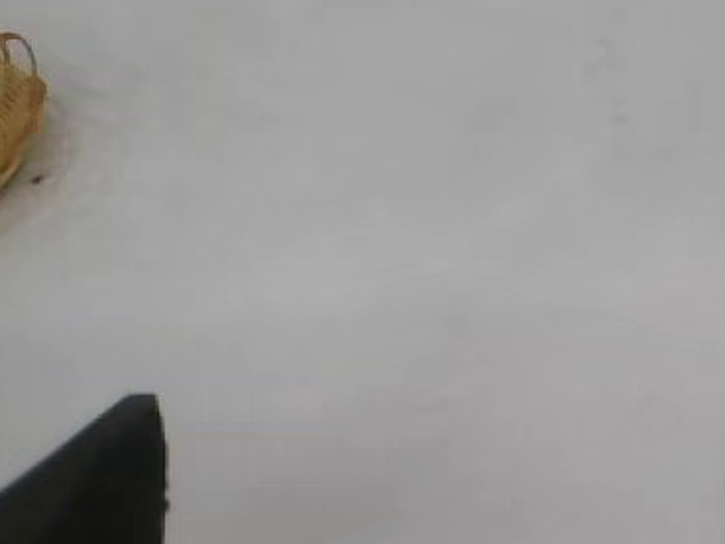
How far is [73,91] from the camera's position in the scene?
49.6 centimetres

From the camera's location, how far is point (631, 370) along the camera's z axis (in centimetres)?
36.6

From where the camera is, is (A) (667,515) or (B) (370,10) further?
(B) (370,10)

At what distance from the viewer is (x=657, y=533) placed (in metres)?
0.33

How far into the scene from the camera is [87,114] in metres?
0.48

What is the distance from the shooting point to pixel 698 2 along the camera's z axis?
488 millimetres

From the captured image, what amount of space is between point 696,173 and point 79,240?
0.26 metres

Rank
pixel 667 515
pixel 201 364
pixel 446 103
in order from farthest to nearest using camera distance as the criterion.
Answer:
pixel 446 103, pixel 201 364, pixel 667 515

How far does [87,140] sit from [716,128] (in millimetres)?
285

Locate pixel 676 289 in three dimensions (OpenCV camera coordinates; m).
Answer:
(0.122, 0.007, 0.385)

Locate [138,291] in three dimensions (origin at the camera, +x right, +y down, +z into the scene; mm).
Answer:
(-89, 7, 416)

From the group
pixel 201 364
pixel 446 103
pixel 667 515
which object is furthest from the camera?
pixel 446 103

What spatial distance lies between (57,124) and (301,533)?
240 mm

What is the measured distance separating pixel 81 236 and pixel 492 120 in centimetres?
18.5

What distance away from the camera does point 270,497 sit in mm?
354

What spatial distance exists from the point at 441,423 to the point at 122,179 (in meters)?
0.19

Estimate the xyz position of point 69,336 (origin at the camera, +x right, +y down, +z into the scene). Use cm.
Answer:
(-11.2, 2.4, 40.6)

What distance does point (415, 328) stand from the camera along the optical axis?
389 mm

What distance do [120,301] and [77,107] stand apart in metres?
0.12

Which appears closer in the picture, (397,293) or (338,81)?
(397,293)

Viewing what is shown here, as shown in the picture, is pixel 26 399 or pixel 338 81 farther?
pixel 338 81

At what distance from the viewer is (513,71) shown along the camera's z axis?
47.2 centimetres

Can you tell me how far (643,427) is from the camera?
1.155 feet
